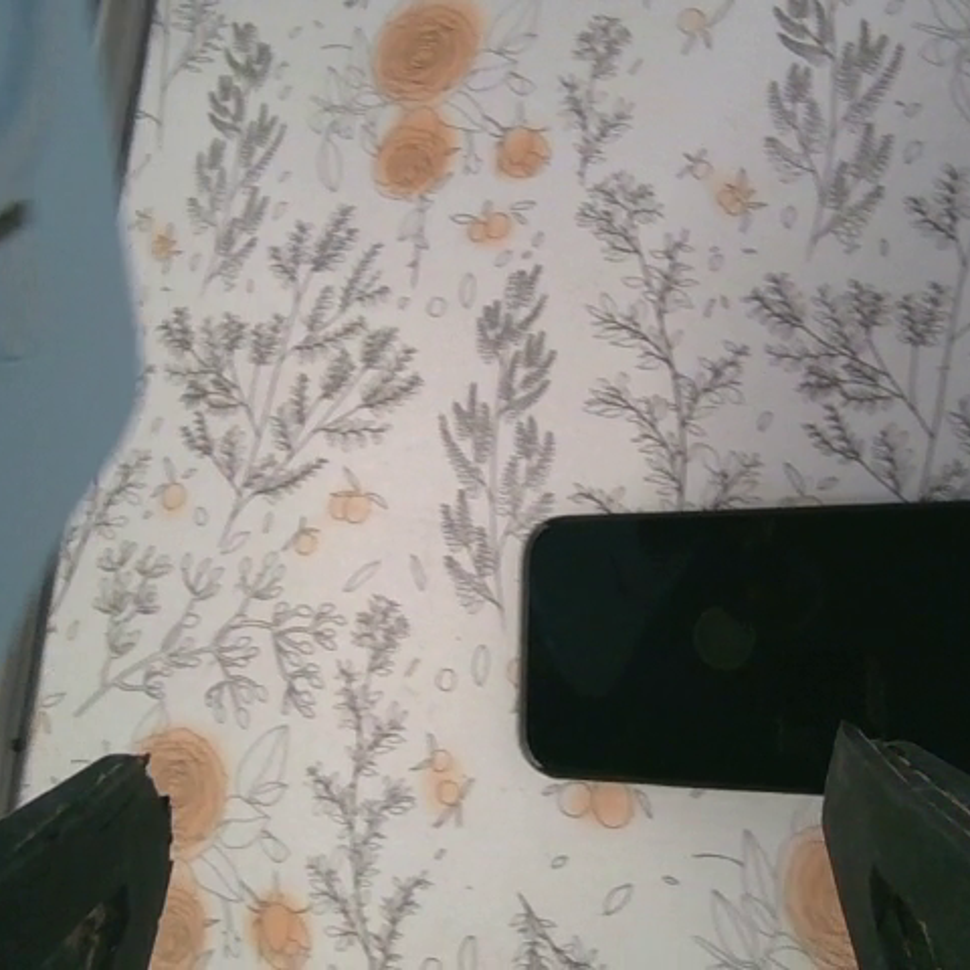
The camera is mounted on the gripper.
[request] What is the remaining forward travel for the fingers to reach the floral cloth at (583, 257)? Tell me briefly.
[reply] Roughly 0.200 metres.
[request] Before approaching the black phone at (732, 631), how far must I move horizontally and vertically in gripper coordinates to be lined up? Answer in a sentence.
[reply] Move the gripper 0.056 metres to the right and 0.057 metres down.
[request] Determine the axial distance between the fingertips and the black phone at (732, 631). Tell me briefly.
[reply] 0.118 metres from the fingertips.
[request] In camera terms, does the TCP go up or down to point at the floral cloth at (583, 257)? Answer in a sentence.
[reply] It's up.
